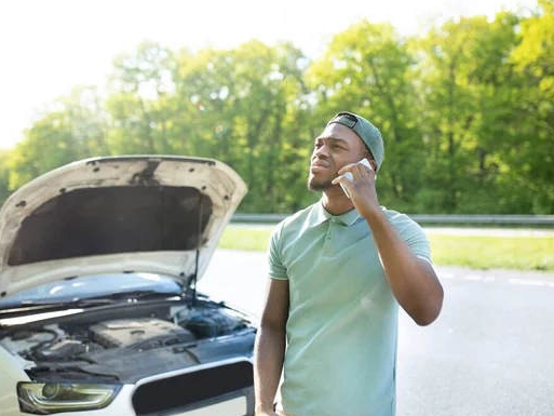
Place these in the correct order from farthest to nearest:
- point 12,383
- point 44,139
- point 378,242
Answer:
point 44,139 > point 12,383 > point 378,242

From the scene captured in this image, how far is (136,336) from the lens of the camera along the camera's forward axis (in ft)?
11.7

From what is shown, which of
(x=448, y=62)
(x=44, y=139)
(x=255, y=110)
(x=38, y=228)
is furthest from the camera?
(x=44, y=139)

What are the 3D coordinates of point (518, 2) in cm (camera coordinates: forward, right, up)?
(2746, 1222, 1036)

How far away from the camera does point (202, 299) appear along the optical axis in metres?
4.21

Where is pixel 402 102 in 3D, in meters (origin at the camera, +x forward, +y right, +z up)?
(29.29, 6.73, 5.68)

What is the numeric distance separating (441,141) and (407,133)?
2.13 m

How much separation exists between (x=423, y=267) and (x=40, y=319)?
288 centimetres

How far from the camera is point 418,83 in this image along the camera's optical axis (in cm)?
3066

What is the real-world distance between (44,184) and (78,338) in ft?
3.66

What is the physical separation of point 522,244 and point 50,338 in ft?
40.1

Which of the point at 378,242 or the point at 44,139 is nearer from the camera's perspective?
the point at 378,242

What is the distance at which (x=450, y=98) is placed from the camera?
28188 millimetres

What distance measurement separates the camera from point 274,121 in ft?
119

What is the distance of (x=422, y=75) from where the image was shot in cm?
2993

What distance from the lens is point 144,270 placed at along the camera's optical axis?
4.14 meters

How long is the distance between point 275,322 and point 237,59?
36514 millimetres

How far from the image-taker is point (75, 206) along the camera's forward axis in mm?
3485

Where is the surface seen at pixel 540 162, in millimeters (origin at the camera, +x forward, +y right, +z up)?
(25497, 12344, 2125)

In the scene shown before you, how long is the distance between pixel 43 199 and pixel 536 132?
86.5ft

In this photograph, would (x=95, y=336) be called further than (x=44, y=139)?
No

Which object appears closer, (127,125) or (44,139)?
(127,125)

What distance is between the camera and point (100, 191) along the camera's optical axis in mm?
3502
